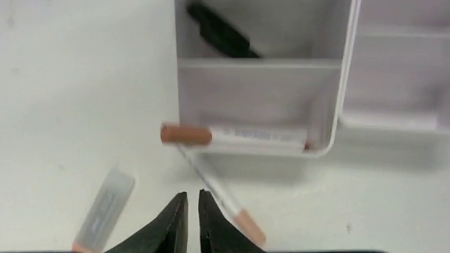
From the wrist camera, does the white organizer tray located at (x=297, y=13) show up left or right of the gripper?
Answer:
right
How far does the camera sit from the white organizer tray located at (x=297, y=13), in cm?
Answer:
20.2 cm
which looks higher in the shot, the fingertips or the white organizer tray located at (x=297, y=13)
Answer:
the white organizer tray located at (x=297, y=13)
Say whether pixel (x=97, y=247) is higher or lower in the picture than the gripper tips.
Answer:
lower
